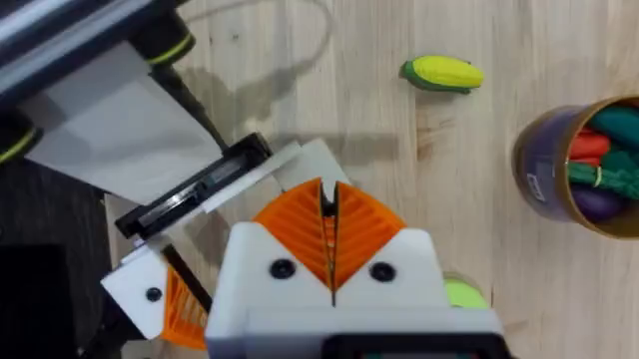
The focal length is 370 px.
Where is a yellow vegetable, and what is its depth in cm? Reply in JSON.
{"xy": [442, 73], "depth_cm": 39.2}
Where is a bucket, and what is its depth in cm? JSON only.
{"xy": [540, 175], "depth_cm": 37.7}
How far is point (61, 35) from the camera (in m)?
0.102
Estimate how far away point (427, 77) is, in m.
0.392
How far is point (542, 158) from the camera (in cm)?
37.2
